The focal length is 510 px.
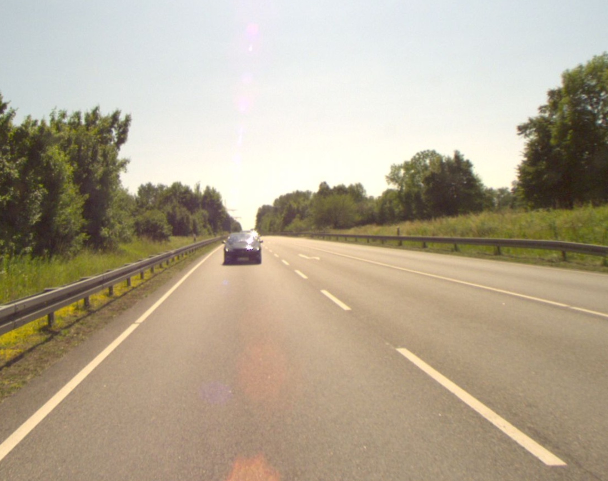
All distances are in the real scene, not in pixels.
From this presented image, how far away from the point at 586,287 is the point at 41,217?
15.5 metres

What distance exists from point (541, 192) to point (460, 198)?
74.1 feet

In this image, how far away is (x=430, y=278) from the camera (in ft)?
49.2

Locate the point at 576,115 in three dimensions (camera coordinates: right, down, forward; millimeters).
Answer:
(17789, -8454, 37149)

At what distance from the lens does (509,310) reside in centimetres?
967

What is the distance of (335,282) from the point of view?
14812mm

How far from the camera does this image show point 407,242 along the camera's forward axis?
36795mm

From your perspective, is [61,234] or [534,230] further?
[534,230]

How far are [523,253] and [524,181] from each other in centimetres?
2175

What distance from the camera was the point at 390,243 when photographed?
35.1 meters

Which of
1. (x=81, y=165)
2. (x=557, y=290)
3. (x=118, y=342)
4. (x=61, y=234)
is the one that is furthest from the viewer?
(x=81, y=165)

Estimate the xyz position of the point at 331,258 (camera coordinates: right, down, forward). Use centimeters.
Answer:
(105, 85, 2500)

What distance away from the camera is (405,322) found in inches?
342

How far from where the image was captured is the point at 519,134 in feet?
137

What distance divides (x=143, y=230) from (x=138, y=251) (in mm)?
9908

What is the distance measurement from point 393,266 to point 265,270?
4.71 meters

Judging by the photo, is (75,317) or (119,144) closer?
(75,317)

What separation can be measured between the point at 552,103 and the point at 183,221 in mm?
45846

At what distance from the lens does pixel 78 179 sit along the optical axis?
2070 centimetres

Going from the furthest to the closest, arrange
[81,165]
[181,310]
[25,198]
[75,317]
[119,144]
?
[119,144], [81,165], [25,198], [181,310], [75,317]

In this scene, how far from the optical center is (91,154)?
71.3 feet

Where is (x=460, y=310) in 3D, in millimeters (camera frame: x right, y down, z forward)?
(2714, 1267, 9757)

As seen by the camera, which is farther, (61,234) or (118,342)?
(61,234)
